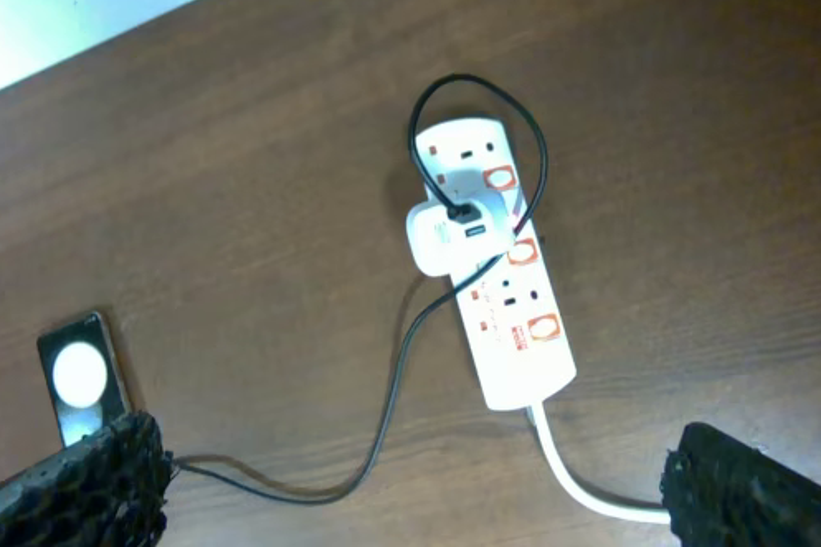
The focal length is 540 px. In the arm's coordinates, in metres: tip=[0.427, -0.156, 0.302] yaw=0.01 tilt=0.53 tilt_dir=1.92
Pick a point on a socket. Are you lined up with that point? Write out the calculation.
Socket: at (511, 309)
Going straight down, the gripper lands at: (503, 328)
Offset right in the picture ≈ 0.005 m
Offset up in the picture ≈ 0.013 m
Picture right, in the arm's axes = (cos(yaw), sin(yaw)) = (cos(0.01), sin(0.01)) = (1.000, 0.010)
Picture up, in the arm's axes = (-sin(yaw), cos(yaw)) = (-0.010, 1.000)
Move = offset right × picture right + offset up × picture up = 0.005 × (1.000, 0.010) + 0.013 × (-0.010, 1.000) = (0.005, 0.013) m
Target = tip + move = (0.427, -0.156) + (0.005, 0.013) = (0.432, -0.143) m
Length of the move = √(0.005² + 0.013²) = 0.014 m
Lined up (within 0.02 m)? 0.014 < 0.02, so yes
